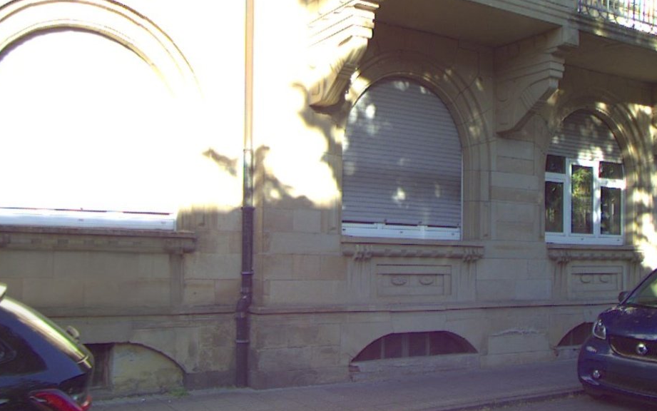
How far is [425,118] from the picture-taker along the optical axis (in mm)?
9520

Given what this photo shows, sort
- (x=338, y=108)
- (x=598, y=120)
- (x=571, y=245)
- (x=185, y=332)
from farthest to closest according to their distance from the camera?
1. (x=598, y=120)
2. (x=571, y=245)
3. (x=338, y=108)
4. (x=185, y=332)

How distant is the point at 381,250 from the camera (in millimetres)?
8693

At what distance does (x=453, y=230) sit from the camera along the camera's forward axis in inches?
383

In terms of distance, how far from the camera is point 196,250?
762 centimetres

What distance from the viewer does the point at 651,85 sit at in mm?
11795

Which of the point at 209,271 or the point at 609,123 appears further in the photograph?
the point at 609,123

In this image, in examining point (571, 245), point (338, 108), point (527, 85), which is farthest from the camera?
point (571, 245)

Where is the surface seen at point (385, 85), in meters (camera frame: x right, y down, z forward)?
(0.72, -1.47, 9.20)

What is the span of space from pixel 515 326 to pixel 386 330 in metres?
2.14

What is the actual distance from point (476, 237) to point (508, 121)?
1.55 metres

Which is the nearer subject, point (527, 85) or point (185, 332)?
point (185, 332)

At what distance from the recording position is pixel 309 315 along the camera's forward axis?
7942 mm

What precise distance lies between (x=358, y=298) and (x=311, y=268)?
74cm

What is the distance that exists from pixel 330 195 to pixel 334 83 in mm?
1236

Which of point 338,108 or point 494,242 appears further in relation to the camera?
point 494,242

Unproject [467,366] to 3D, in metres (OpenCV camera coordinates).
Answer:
(1.80, 2.00, 9.11)

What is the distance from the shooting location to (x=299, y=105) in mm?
8071

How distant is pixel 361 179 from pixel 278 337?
2275 millimetres

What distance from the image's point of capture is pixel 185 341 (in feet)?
24.4

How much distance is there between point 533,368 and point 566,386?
3.35ft

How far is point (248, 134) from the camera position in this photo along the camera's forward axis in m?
7.95

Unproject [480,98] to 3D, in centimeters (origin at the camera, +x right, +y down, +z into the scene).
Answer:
(205, -138, 975)
